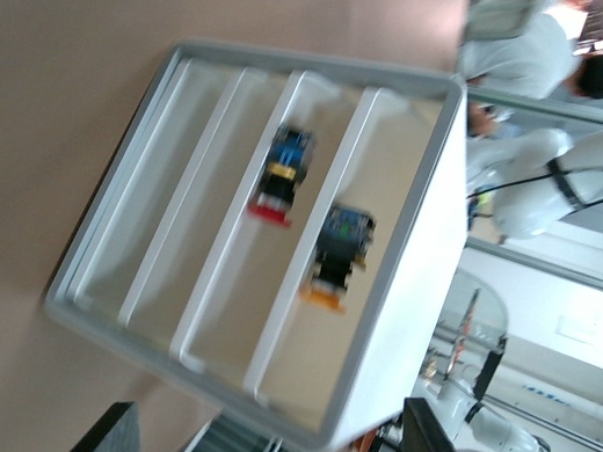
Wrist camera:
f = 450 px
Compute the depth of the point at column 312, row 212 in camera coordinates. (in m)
0.339 m

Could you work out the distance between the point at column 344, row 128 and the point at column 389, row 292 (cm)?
15.1 cm

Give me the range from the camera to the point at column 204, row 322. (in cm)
35.9 cm

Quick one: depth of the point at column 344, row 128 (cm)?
37.9 cm

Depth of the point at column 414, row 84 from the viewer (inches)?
13.7 in

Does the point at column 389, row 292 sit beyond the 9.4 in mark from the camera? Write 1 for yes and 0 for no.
1

